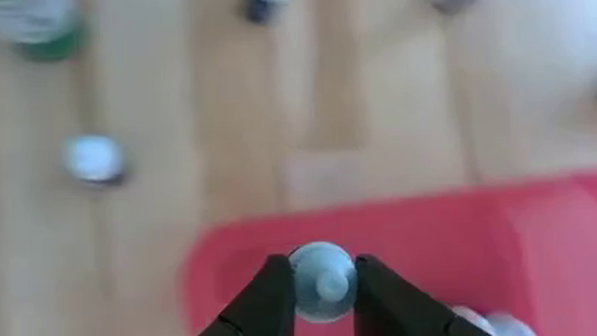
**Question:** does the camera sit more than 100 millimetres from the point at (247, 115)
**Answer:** yep

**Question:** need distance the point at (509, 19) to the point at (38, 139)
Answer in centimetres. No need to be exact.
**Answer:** Roughly 26 centimetres in a straight line.

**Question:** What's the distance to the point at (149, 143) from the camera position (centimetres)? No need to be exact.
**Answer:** 23 centimetres, roughly.

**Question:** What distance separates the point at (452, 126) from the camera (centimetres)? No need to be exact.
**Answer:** Depth: 26 centimetres.

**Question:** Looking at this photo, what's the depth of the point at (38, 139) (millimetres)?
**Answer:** Around 222 millimetres.

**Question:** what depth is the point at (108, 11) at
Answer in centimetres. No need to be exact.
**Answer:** Approximately 24 centimetres.

